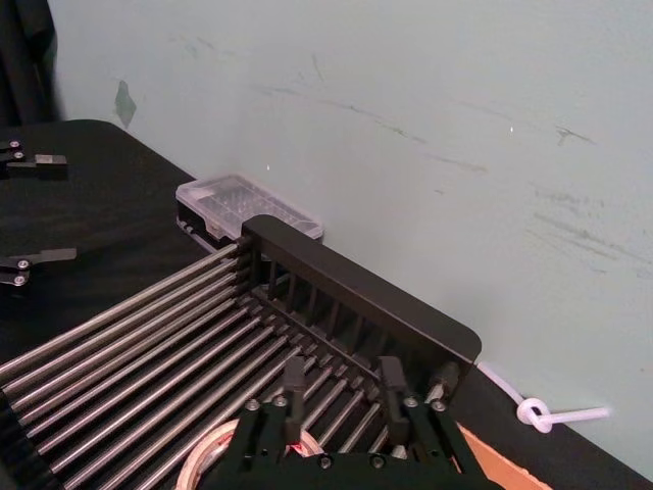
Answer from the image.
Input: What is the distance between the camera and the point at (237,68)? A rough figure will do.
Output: Approx. 453 mm
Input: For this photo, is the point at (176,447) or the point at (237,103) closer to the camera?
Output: The point at (176,447)
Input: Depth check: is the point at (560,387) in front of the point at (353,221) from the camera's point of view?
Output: Yes
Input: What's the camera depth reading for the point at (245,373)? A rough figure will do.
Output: Approx. 312 mm
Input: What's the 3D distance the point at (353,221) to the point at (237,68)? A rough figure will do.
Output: Approx. 221 mm
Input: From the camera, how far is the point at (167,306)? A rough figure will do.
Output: Approx. 308 mm
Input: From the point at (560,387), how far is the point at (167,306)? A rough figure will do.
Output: Approx. 322 mm
